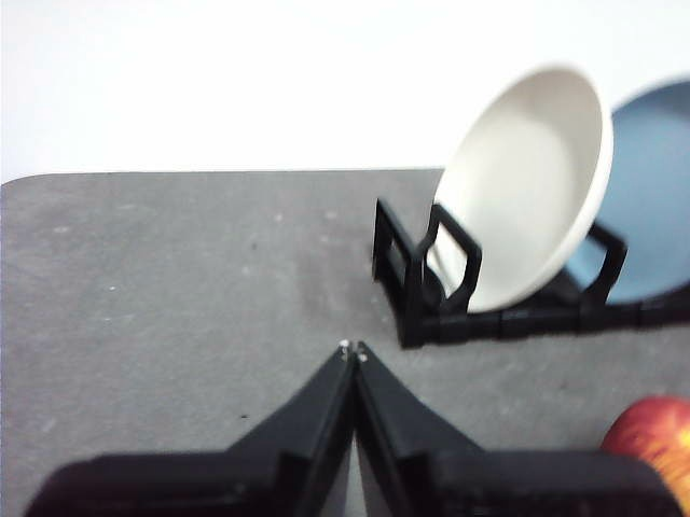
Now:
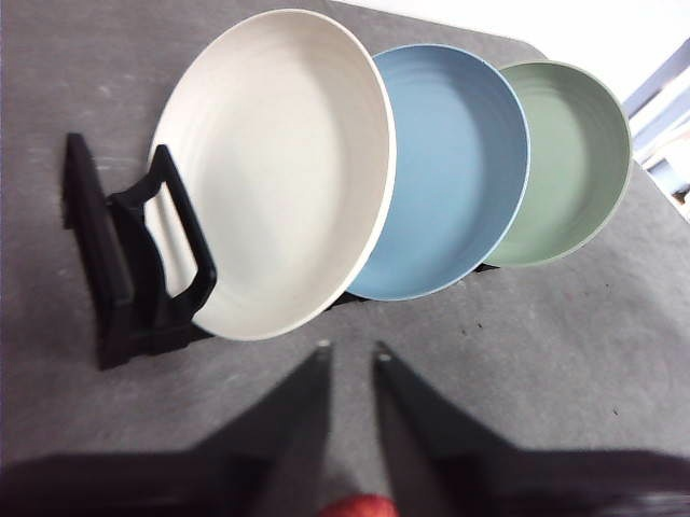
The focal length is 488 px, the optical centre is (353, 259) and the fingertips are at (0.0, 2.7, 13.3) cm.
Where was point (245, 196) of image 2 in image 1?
[500, 224]
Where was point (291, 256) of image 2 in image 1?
[538, 247]
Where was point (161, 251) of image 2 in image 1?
[439, 282]
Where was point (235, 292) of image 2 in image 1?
[501, 286]
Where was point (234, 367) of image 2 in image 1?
[510, 361]
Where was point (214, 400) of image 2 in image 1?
[493, 378]
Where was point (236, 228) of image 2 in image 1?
[495, 248]
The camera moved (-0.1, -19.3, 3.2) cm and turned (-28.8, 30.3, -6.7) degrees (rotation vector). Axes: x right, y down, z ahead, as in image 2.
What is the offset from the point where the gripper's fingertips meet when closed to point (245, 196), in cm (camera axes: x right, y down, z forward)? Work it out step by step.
Match in image 1: (500, 224)
Lens distortion: small
Corrected for the turn = (500, 224) rotated by (28.8, -30.3, 6.7) degrees = (253, -54)
Disparity in y = -54 - 196 = -250 px
Pixels from centre = -54 - 259 = -313 px
Depth = (focal length * move down - pixels from centre * move ahead) / disparity = (488 * (-19.3) - (-313) * 3.2) / (-250) = (-9418.4 - (-1001.6)) / (-250) = -8416.8 / (-250) = 33.7 cm
Right of the camera = (x - centre x) * depth / focal length = (245 - 353) * 33.7 / 488 = -7.5 cm
Down from the camera = (y - centre y) * depth / focal length = (196 - 259) * 33.7 / 488 = -4.4 cm
From the fingertips = (right, down, depth) - fingertips = (-7.5, -4.4, 33.7) - (0.0, 2.7, 13.3) = (-7.5, -7.1, 20.4) cm
Between the fingers? no
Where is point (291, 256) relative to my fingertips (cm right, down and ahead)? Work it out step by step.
Match in image 1: (538, 247)
Lens distortion: small
Corrected for the turn = (538, 247) rotated by (28.8, -30.3, 6.7) degrees = (289, -13)
Disparity in y = -13 - 256 = -269 px
Pixels from centre = -13 - 259 = -272 px
Depth = (focal length * move down - pixels from centre * move ahead) / disparity = (488 * (-19.3) - (-272) * 3.2) / (-269) = (-9418.4 - (-870.4)) / (-269) = -8548 / (-269) = 31.8 cm
Right of the camera = (x - centre x) * depth / focal length = (291 - 353) * 31.8 / 488 = -4.0 cm
Down from the camera = (y - centre y) * depth / focal length = (256 - 259) * 31.8 / 488 = -0.2 cm
From the fingertips = (right, down, depth) - fingertips = (-4.0, -0.2, 31.8) - (0.0, 2.7, 13.3) = (-4.0, -2.9, 18.5) cm
Between the fingers? no
